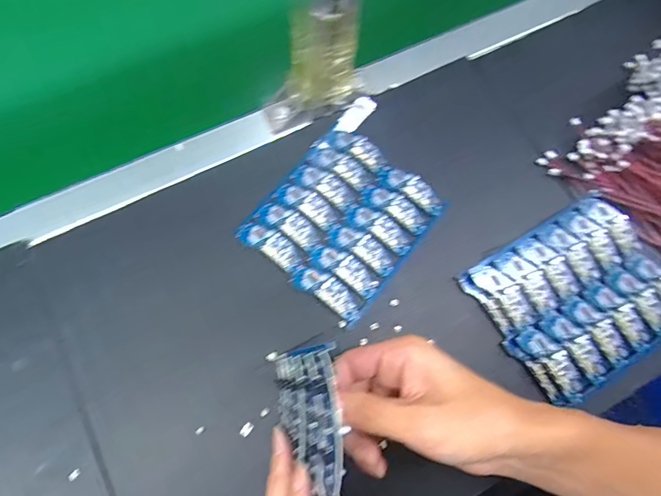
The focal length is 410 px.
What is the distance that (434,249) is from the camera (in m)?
0.509

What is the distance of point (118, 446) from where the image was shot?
328mm

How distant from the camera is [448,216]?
1.618 ft

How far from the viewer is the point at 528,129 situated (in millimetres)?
431

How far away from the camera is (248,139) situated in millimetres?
421

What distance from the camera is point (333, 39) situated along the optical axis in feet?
1.063

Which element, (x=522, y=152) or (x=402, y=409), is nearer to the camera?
(x=402, y=409)

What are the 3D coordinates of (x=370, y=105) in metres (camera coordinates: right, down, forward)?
(0.041, -0.147, 0.418)

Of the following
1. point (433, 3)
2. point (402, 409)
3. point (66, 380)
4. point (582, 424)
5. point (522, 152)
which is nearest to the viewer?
point (402, 409)

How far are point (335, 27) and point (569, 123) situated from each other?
0.264m

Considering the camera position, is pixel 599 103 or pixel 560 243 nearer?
pixel 560 243

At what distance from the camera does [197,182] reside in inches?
16.09

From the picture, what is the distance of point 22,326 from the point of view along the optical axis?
34.8 cm

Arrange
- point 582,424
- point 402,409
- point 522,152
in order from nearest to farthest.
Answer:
point 402,409
point 582,424
point 522,152

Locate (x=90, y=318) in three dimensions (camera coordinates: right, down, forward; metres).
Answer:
(-0.215, 0.063, 0.359)

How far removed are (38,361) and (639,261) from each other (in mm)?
541

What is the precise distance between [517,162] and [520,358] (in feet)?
0.658

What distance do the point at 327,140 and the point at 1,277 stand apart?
326mm

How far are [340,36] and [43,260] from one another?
328 mm

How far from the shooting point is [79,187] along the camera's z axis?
38.8cm

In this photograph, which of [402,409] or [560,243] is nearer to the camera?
[402,409]

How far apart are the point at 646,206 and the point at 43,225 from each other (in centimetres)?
57.9

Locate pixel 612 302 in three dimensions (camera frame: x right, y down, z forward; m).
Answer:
(0.251, 0.048, 0.370)
